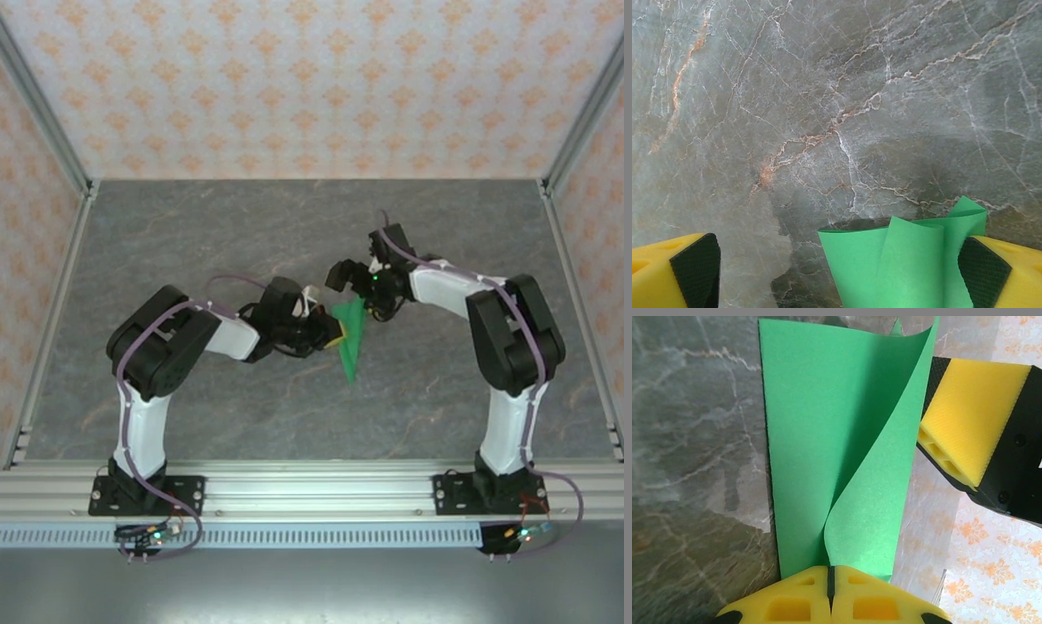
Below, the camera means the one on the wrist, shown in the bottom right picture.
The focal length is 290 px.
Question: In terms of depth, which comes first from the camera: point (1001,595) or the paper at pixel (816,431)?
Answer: The paper at pixel (816,431)

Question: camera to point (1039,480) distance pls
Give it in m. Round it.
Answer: About 0.12 m

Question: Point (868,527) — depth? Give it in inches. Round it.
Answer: About 4 in

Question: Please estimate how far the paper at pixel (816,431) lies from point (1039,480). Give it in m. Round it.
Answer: About 0.10 m

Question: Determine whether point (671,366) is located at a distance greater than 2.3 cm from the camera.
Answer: Yes

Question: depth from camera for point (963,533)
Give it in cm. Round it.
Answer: About 61 cm

